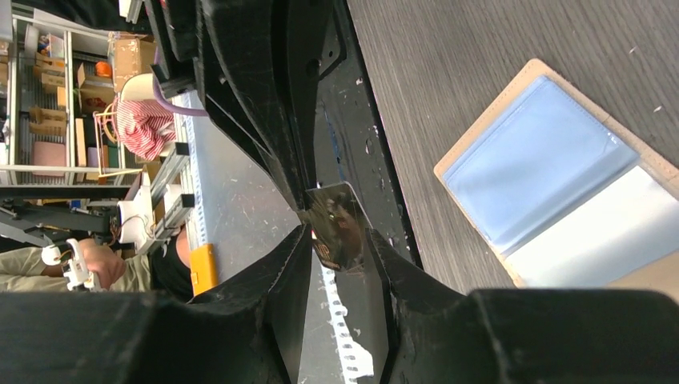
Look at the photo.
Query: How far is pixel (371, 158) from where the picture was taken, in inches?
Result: The camera is 13.0 in from pixel (371, 158).
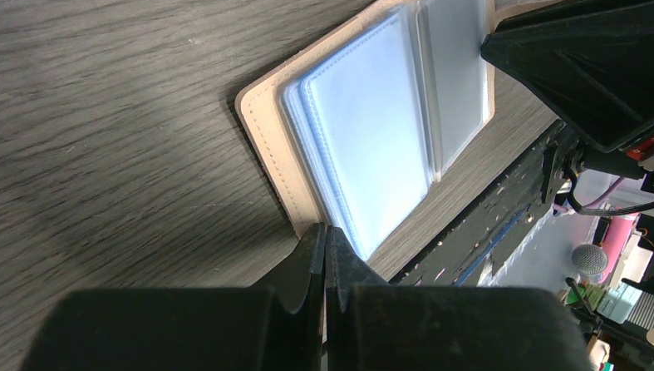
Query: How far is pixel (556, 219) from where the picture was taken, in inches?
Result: The camera is 18.1 in from pixel (556, 219).
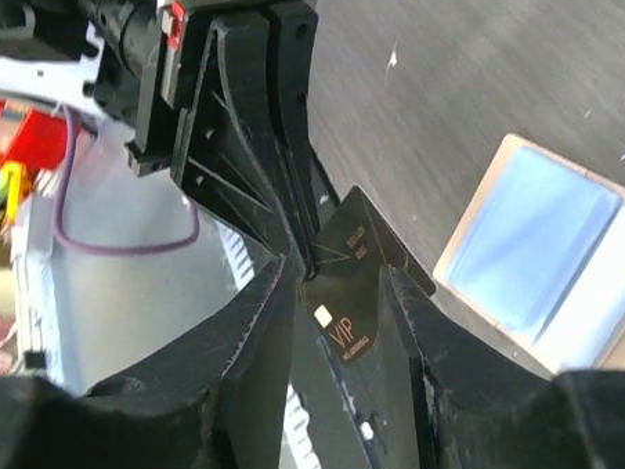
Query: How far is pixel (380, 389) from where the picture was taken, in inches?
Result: The camera is 16.0 in from pixel (380, 389).
